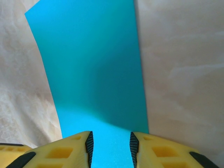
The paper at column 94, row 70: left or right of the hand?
left
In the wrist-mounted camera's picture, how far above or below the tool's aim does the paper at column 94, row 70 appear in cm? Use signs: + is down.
-4.0
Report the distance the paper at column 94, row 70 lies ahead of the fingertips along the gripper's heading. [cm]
2.1
